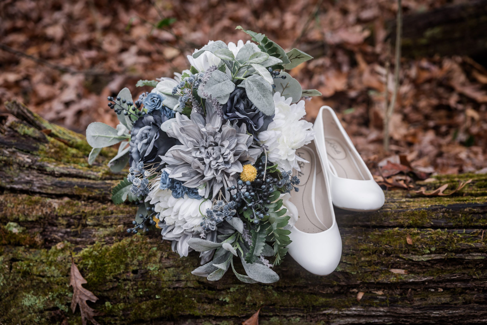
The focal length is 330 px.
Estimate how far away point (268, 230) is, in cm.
46.2
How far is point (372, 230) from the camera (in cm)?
56.0
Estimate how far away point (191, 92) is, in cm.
44.8
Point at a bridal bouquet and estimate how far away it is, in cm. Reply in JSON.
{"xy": [214, 155], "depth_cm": 43.7}
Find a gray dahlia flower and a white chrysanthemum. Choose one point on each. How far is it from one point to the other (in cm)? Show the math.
Gray dahlia flower: pixel (208, 151), depth ≈ 44.1 cm
White chrysanthemum: pixel (286, 133), depth ≈ 46.6 cm
Offset in the image plane ≈ 11.0 cm
Depth offset = 46.6 − 44.1 = 2.5 cm
Straight-line distance = √(offset in the image plane² + depth offset²) = √(11.0² + 2.5²) = 11.3 cm
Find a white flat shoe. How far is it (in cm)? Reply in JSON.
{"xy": [314, 218], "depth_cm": 58.9}
